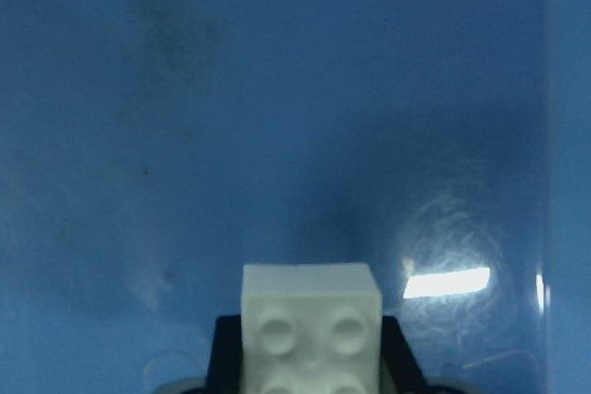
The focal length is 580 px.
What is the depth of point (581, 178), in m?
0.159
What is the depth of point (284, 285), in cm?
14.3
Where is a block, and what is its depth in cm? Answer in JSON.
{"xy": [309, 317], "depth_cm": 13.7}
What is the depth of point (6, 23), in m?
0.153
